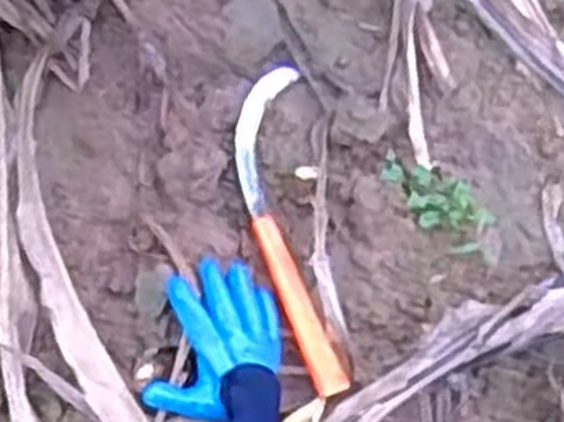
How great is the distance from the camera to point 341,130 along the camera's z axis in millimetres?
1200

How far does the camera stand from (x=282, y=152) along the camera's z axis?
1196 millimetres

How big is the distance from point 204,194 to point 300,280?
0.136 m

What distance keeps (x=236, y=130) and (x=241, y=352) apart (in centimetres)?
24.3

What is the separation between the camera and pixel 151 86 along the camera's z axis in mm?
1240

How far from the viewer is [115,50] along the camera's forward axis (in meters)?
1.254

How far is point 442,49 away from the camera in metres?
1.244

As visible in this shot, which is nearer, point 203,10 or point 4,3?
point 4,3

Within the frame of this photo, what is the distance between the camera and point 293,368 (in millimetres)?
1175

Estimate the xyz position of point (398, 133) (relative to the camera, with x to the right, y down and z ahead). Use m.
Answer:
(0.126, -0.084, 1.206)

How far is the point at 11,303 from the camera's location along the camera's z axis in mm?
1136

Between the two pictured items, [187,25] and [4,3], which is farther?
[187,25]

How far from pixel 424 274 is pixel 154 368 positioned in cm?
30.1

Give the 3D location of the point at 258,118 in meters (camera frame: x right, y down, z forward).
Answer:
(-0.025, -0.100, 1.202)

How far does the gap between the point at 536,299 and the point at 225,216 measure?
331mm

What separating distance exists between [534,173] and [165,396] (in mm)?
480

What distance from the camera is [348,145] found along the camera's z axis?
1.197 m

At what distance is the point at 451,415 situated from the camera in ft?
3.749

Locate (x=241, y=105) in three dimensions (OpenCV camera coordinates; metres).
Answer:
(-0.043, -0.113, 1.202)

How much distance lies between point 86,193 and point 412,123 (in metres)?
0.360

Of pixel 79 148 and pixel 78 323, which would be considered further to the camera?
pixel 79 148
